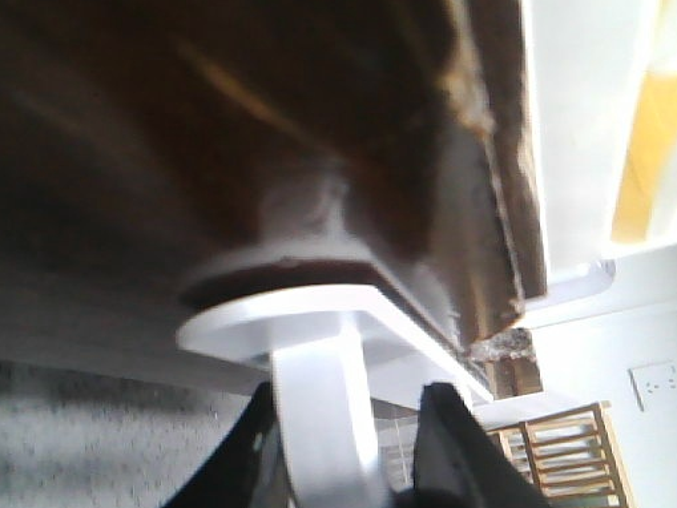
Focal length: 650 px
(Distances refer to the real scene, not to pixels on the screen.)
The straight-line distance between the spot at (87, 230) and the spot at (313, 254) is 30 mm.
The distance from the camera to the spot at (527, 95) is 81 mm.
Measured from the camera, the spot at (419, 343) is 128 mm away.
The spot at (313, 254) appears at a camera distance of 91 mm.
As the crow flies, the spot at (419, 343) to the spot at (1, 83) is 91 mm.
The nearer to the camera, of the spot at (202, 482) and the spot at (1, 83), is the spot at (1, 83).
